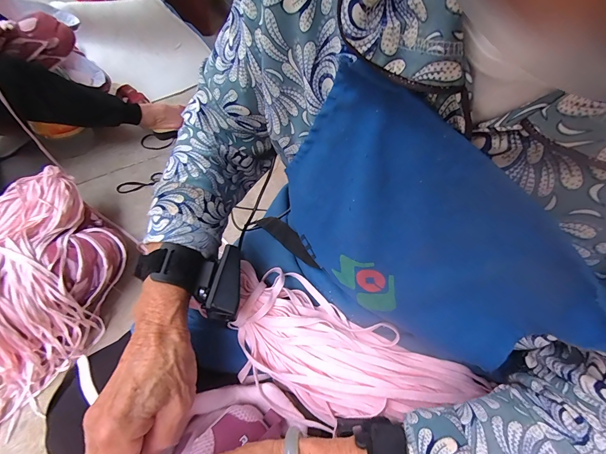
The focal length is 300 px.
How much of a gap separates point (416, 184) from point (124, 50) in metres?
1.547

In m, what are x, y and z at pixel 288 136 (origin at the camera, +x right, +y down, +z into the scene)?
(-0.012, -0.080, 0.267)

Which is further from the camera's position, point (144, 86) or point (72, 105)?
point (144, 86)

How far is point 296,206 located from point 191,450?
24.0cm

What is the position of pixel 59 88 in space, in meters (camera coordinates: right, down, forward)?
(-0.694, -0.396, 0.858)

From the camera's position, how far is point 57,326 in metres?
0.646

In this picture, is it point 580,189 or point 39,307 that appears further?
point 39,307

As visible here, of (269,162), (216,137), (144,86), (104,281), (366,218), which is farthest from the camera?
(144,86)

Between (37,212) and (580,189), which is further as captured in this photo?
(37,212)

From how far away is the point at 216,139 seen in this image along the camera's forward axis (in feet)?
0.959

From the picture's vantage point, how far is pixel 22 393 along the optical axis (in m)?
0.646

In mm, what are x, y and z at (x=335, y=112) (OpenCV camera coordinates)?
(22, -79, 209)

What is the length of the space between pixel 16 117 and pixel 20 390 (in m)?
0.672

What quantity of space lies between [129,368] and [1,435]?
0.703m

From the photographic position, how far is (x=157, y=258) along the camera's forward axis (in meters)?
0.256

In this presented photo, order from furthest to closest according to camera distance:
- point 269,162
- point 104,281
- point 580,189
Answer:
1. point 104,281
2. point 269,162
3. point 580,189

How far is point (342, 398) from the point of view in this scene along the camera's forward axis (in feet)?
0.959

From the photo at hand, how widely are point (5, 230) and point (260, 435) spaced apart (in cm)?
76.5

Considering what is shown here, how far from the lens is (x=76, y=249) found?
66.7 cm

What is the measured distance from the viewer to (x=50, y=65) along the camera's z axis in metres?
0.849

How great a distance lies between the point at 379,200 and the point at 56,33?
1.089 metres

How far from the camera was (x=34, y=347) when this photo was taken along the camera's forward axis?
641mm

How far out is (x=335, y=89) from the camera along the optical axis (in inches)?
7.88
